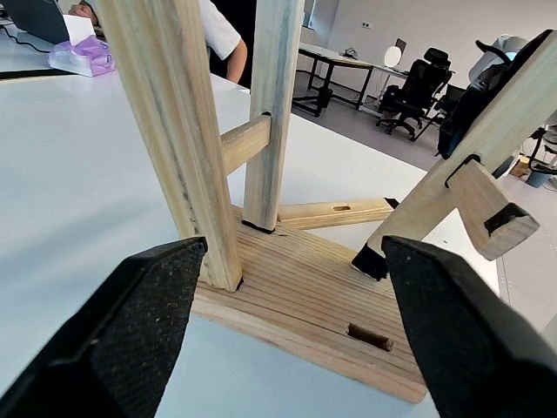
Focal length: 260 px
1. Tell me how far into the scene the spot at pixel [180, 226] sits, measured from the camera. Tell me briefly.
Approximately 6.8 inches.
2. Estimate the real-world distance between the spot at pixel [157, 259] and the spot at pixel [141, 395]. Answer in a sentence.
I'd say 1.2 inches.
3. I want to know how far the spot at pixel [196, 194] is from the spot at pixel [180, 226]. Tell me briefly.
About 1.3 inches.
